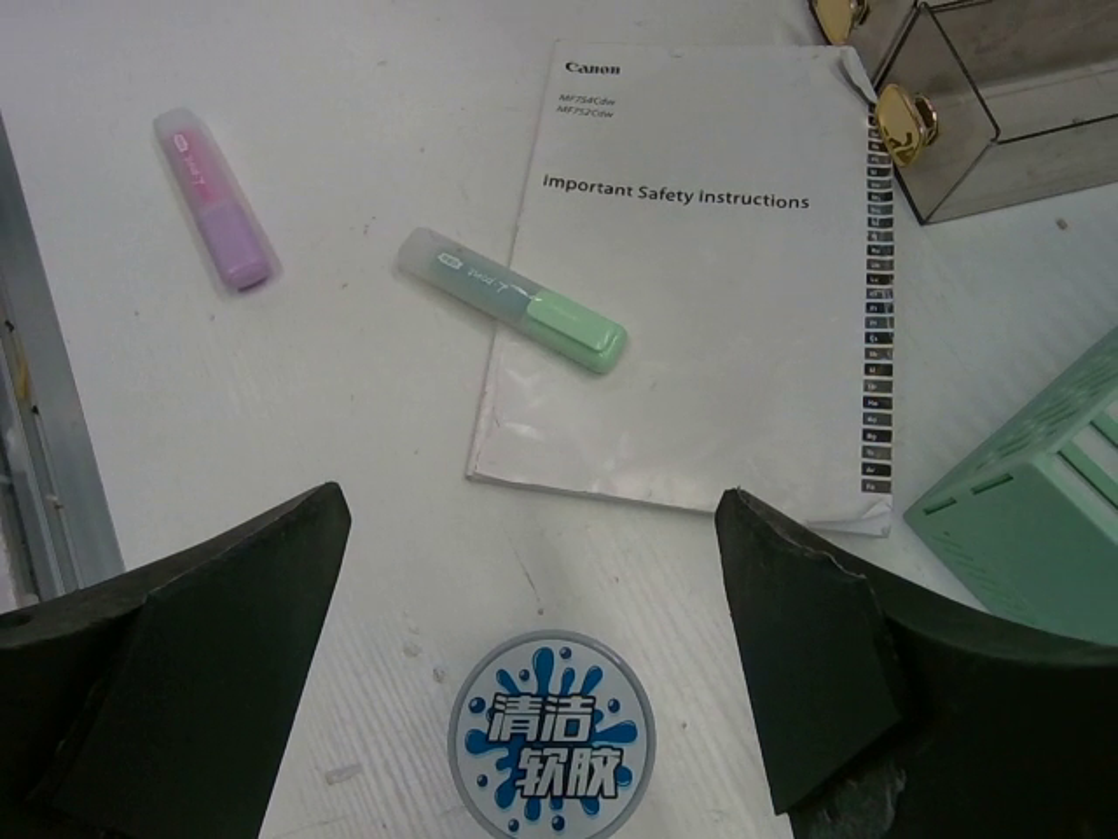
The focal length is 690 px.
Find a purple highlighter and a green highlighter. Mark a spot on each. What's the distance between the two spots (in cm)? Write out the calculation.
Purple highlighter: pixel (215, 175), depth ≈ 34.6 cm
Green highlighter: pixel (516, 303), depth ≈ 31.2 cm
Difference in the image plane ≈ 17.2 cm
Depth difference = 34.6 − 31.2 = 3.4 cm
Distance = √(difference in the image plane² + depth difference²) = √(17.2² + 3.4²) = 17.5 cm
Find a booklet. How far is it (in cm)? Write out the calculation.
Position in the image: (699, 263)
Edge pixels: (512, 247), (893, 298)
Apparent span = √((893 − 512)² + (298 − 247)²) = 384 px
Actual span ≈ 18.2 cm
Distance from the camera = focal length × actual span ÷ apparent span = 690 × 18.2 ÷ 384 = 32.7 cm
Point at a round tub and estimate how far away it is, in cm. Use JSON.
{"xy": [551, 736], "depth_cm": 20.8}
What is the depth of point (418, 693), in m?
0.276
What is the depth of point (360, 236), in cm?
34.8
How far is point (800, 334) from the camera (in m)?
0.315
